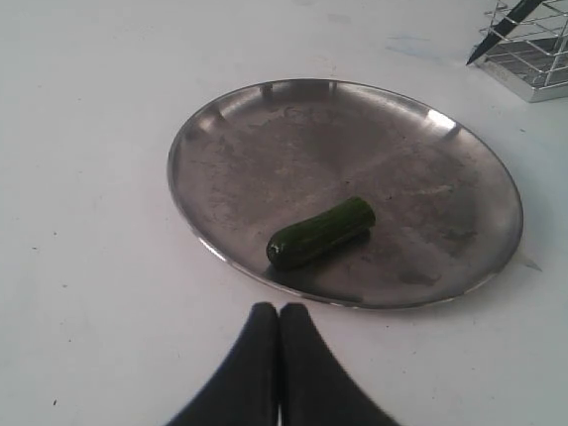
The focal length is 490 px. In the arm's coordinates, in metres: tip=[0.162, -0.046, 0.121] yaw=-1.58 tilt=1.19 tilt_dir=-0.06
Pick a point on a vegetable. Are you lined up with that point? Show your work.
Vegetable: pixel (319, 233)
Going straight down, the gripper lands: below the picture
Error right in the picture: about 0.044 m
Error up in the picture: about 0.154 m
Picture right, in the arm's axes = (cos(yaw), sin(yaw)) = (cos(-1.58), sin(-1.58)) = (-0.009, -1.000)
Picture up, in the arm's axes = (-sin(yaw), cos(yaw)) = (1.000, -0.009)
Move = error right * picture right + error up * picture up = 0.044 * (-0.009, -1.000) + 0.154 * (1.000, -0.009) = (0.154, -0.045) m
Goal = tip + move = (0.162, -0.046) + (0.154, -0.045) = (0.316, -0.091) m
Length of the move = sqrt(0.154^2 + (-0.045)^2) = 0.160 m
Lined up (within 0.02 m)? 0.160 >= 0.02, so no
